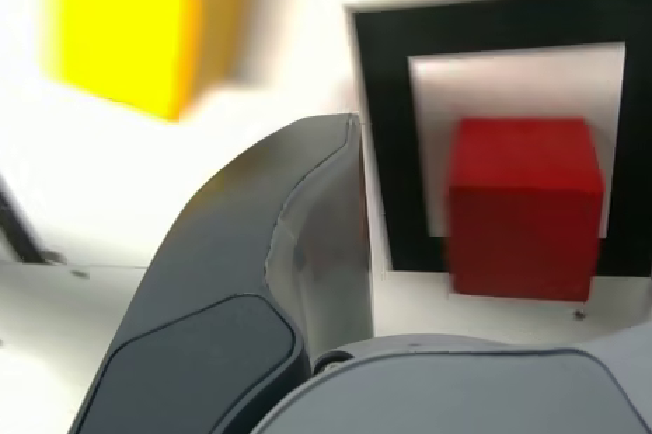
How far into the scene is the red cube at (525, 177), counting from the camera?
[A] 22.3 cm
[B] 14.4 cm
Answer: B
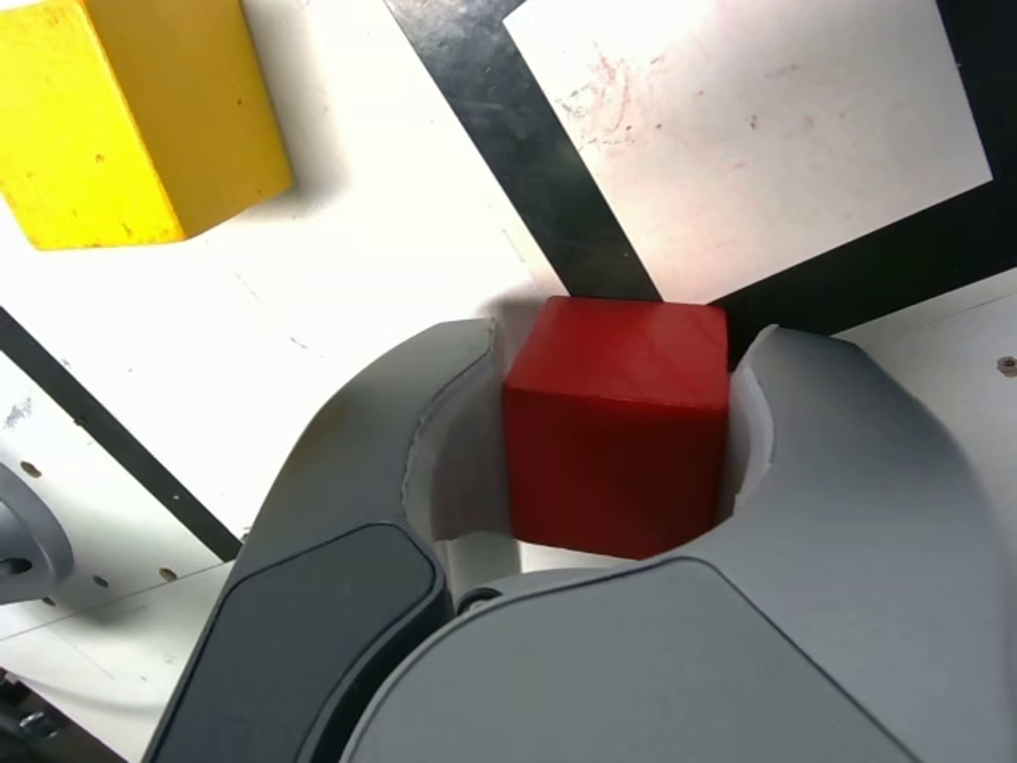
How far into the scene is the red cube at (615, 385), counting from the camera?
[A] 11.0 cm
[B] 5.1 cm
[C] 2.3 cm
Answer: A
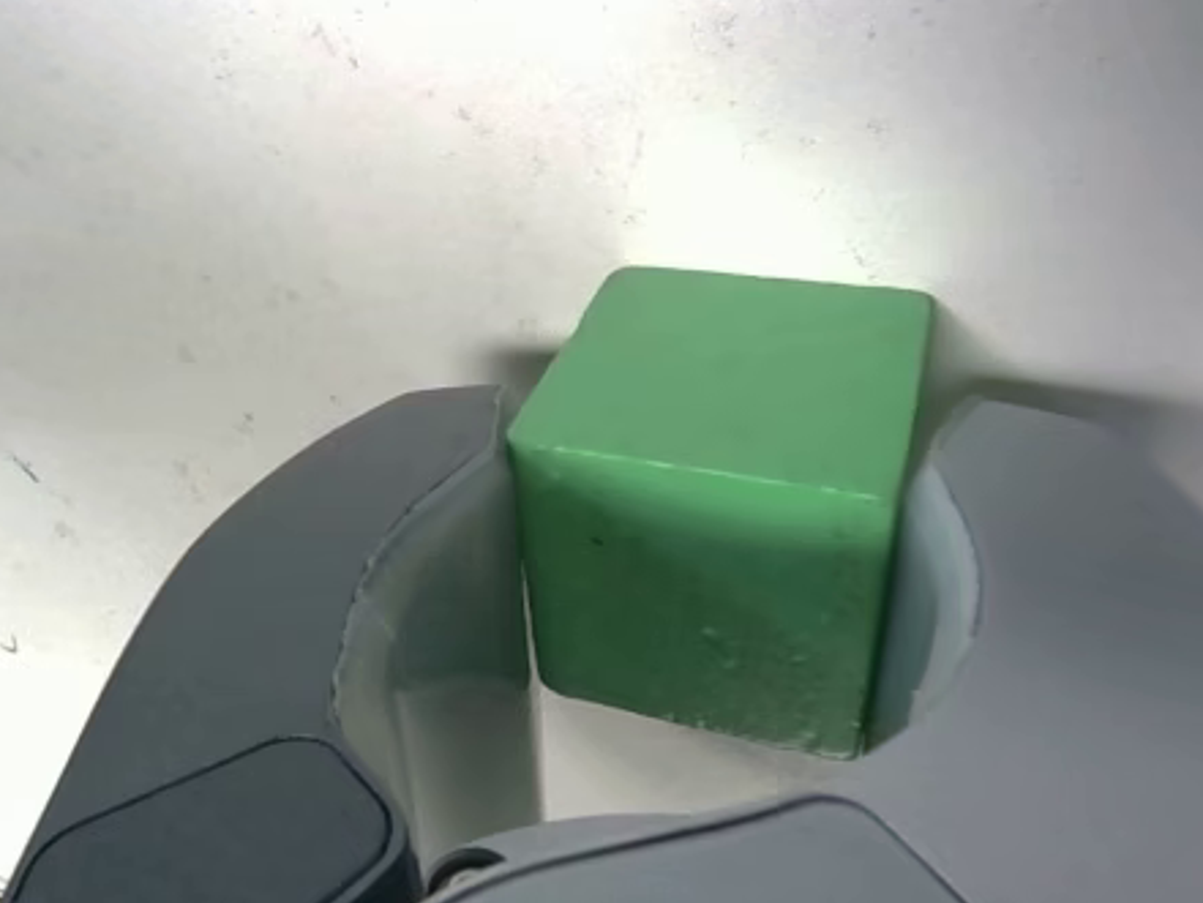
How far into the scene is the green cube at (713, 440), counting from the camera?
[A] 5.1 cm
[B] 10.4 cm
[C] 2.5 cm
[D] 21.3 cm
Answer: B
